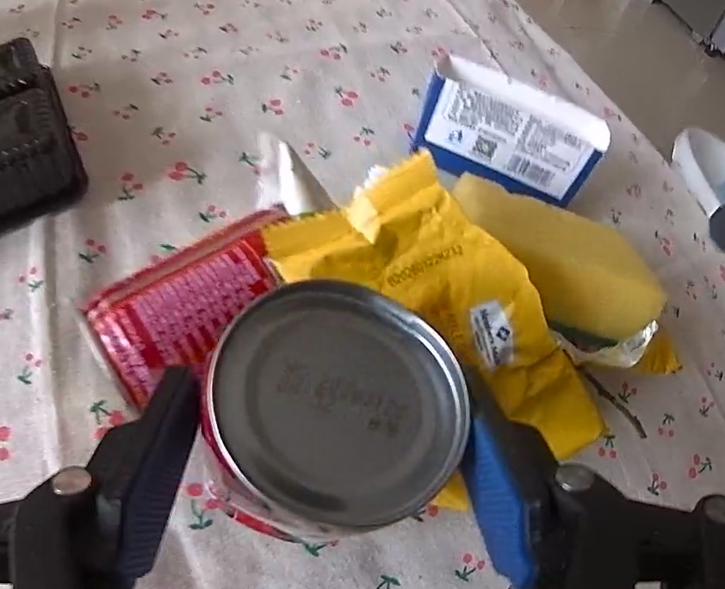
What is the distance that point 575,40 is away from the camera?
3.518 ft

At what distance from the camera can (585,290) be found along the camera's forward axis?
0.556 feet

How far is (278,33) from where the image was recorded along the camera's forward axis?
0.313 meters

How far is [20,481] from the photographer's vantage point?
152 millimetres

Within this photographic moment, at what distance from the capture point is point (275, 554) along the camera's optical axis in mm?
168

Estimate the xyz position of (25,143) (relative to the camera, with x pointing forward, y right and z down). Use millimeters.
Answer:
(184, -142, -61)

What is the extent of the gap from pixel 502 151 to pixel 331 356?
18.7 cm

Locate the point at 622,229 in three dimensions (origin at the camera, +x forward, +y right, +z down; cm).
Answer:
(28.5, 15.4, -3.5)

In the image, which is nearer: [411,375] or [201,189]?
[411,375]

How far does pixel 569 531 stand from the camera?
0.072m

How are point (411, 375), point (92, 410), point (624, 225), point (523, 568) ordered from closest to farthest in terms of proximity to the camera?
point (523, 568) < point (411, 375) < point (92, 410) < point (624, 225)

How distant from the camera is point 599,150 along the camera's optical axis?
0.231 metres

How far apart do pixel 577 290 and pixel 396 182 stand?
0.072m

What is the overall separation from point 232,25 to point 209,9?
2.6 centimetres

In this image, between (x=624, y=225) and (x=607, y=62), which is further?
(x=607, y=62)

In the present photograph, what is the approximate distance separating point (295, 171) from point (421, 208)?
41 mm

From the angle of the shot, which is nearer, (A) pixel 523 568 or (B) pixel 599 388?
(A) pixel 523 568

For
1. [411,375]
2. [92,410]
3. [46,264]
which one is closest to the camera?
[411,375]

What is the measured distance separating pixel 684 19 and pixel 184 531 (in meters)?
1.908

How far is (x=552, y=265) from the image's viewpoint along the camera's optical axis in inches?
6.61

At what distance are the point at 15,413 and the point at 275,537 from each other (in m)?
0.106

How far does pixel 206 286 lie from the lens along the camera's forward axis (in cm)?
16.1

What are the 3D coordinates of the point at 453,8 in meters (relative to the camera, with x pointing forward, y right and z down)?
(0.374, 0.076, -0.225)
